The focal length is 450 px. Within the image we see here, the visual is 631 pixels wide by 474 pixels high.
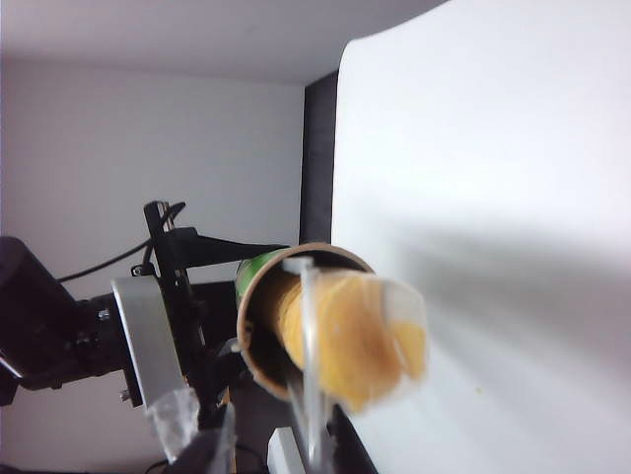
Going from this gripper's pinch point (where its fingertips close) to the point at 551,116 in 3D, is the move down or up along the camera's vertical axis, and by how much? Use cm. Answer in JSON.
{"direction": "up", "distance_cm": 10.1}

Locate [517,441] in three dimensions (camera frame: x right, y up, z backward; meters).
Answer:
(0.114, -0.120, -0.262)

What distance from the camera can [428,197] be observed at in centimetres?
37.0

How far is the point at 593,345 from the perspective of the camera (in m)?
0.214

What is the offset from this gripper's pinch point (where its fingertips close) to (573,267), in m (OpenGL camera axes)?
(0.135, 0.021, -0.130)

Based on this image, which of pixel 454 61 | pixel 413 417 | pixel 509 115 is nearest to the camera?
pixel 509 115

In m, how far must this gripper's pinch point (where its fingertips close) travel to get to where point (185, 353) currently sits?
0.215

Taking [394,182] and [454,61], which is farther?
[394,182]

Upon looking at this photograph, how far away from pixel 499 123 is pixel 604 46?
79 millimetres

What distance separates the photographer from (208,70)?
7.606ft

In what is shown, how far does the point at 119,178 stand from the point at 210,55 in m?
0.863

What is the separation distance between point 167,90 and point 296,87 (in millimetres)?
785

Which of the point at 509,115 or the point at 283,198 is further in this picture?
the point at 283,198

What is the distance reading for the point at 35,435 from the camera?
2423 mm

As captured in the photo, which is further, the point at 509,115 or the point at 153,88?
the point at 153,88

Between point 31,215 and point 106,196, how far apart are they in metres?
0.363

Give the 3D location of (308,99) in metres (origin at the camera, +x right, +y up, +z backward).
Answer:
(-0.087, 0.901, -2.971)

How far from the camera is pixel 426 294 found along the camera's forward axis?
0.370 metres

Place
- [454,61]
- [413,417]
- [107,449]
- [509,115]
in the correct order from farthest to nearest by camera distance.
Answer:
[107,449], [413,417], [454,61], [509,115]

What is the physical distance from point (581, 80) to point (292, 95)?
272.8 cm

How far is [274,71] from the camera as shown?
7.610ft

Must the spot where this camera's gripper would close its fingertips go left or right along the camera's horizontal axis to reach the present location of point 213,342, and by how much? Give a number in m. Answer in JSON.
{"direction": "left", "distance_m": 0.067}

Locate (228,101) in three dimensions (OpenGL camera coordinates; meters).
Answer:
(-0.543, 0.785, -2.628)

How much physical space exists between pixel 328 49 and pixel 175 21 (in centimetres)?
65.8

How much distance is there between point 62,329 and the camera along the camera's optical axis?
304mm

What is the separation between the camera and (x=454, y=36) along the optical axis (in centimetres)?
33.6

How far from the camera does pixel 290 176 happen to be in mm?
2871
